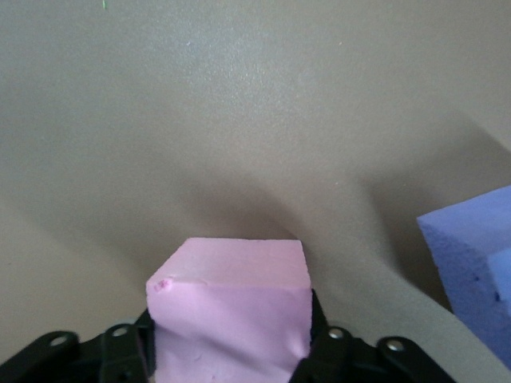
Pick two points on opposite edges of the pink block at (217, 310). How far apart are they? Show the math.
Real size ≈ 6.3 cm
Edge pixels: (149, 310), (310, 310)
Size in the image = 310 - 149 = 161 px
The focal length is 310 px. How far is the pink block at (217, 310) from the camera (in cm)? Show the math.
Depth = focal length · real size / size in the image = 310 · 6.3 / 161 = 12.1 cm
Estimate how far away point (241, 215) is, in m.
0.173
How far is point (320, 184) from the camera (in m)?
0.166
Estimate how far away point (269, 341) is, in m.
0.117
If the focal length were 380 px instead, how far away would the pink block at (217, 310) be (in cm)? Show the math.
Depth = focal length · real size / size in the image = 380 · 6.3 / 161 = 14.9 cm
